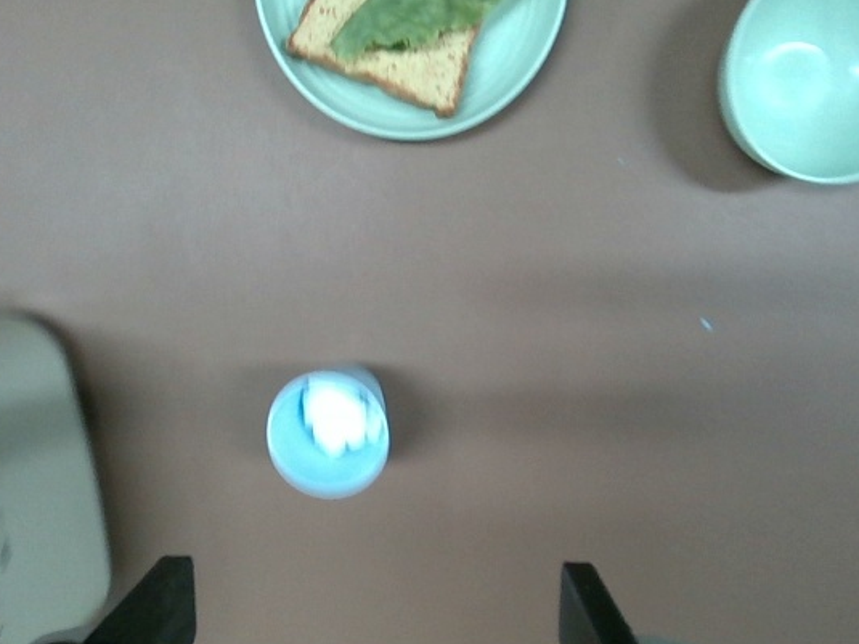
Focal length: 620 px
* **Up/down (gripper camera) from the gripper's centerline to the green bowl at (824, 60):** up
* **jaw tips to the green bowl at (824, 60) forward along the approach axis (inches):** 10
* **the green bowl at (824, 60) left-right offset relative to the gripper (inches; count right as positive):** 11
